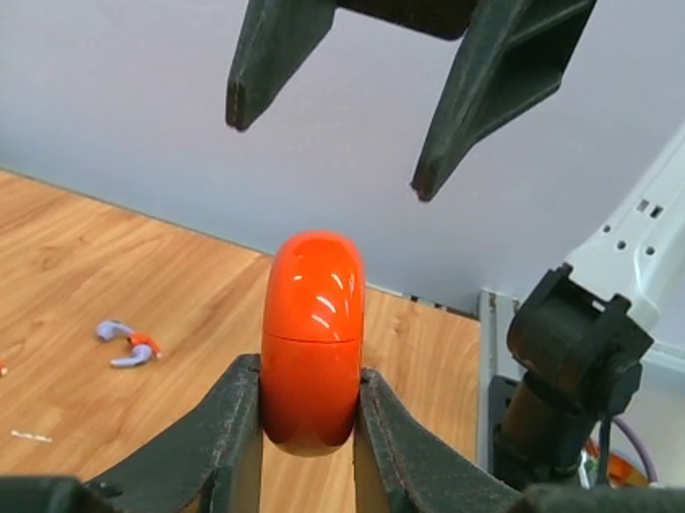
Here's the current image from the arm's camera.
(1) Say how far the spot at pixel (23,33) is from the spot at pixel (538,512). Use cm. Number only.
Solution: 92.8
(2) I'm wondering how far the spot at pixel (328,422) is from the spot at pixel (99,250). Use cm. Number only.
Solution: 58.1
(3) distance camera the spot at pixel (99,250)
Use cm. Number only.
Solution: 64.5
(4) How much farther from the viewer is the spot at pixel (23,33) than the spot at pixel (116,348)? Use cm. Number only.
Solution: 30.2
